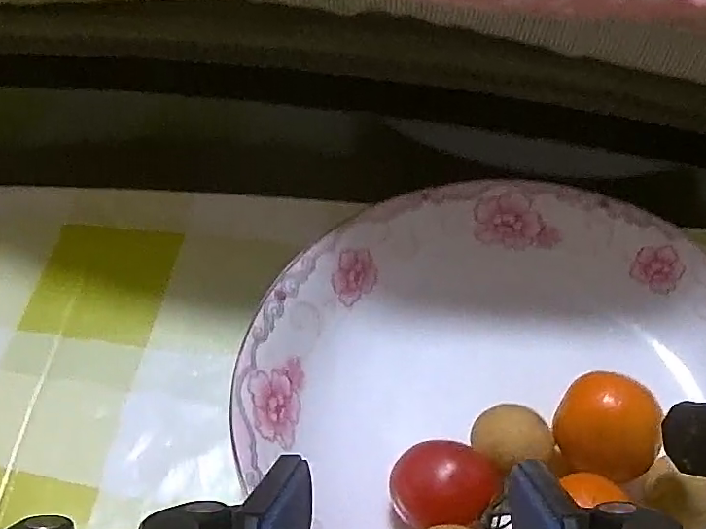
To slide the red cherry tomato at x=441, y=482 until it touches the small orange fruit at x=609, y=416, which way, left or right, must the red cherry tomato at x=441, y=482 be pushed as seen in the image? right
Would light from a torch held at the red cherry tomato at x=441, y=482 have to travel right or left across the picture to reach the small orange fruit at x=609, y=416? right
